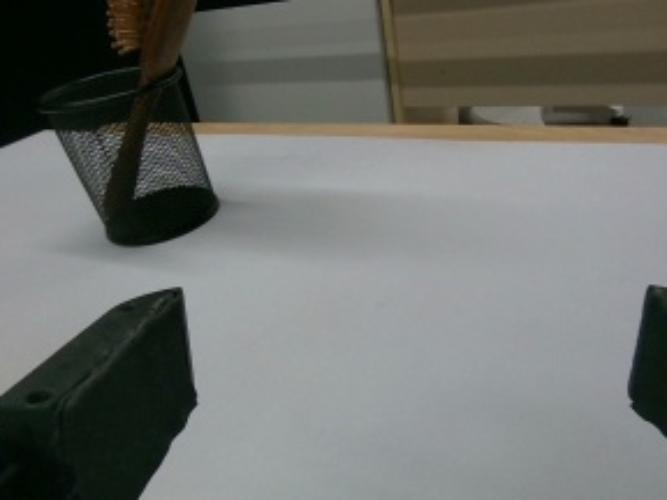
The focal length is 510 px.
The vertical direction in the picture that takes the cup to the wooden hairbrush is up.
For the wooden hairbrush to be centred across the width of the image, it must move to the right.
